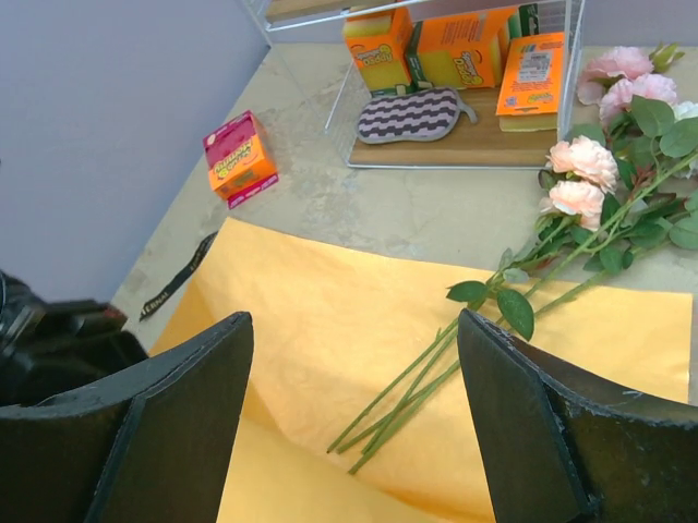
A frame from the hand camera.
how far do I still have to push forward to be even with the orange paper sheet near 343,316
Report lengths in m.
Something like 0.223 m.
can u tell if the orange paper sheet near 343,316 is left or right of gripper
Left, judging by the image.
